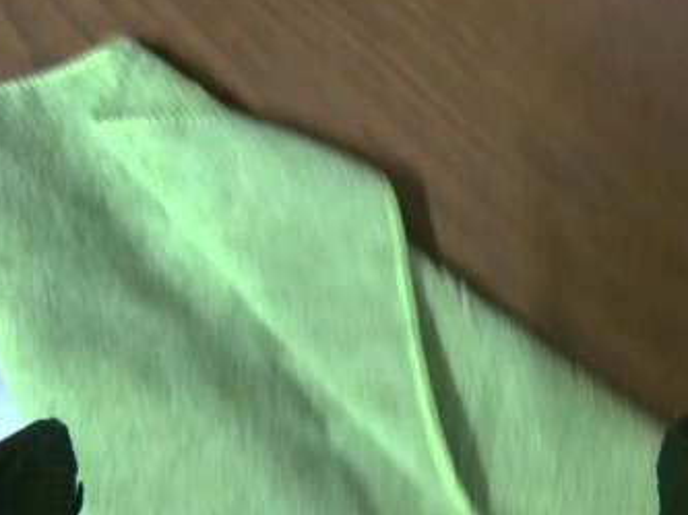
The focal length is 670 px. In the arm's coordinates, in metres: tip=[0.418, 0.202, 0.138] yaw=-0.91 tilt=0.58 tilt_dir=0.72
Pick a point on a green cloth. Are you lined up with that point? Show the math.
Green cloth: at (344, 443)
Where the gripper would land: (376, 385)
Offset right in the picture ≈ -0.011 m
Offset up in the picture ≈ -0.021 m
Picture right, in the arm's axes = (cos(yaw), sin(yaw)) = (cos(-0.91), sin(-0.91)) = (0.614, -0.790)
Picture up, in the arm's axes = (-sin(yaw), cos(yaw)) = (0.790, 0.614)
Move = offset right * picture right + offset up * picture up = -0.011 * (0.614, -0.790) + (-0.021) * (0.790, 0.614) = (-0.023, -0.004) m
Goal = tip + move = (0.418, 0.202) + (-0.023, -0.004) = (0.395, 0.198) m
Distance to move = sqrt((-0.023)^2 + (-0.004)^2) = 0.023 m
Lined up (within 0.02 m)? 0.023 >= 0.02, so no
